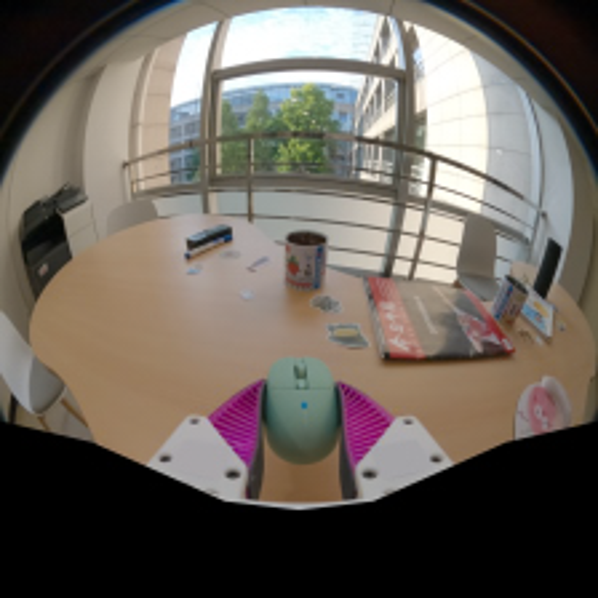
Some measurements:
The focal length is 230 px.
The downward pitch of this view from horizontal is 35°.
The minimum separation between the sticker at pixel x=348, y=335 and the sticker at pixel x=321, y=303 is 3.6 cm.
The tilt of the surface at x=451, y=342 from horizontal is 1°.
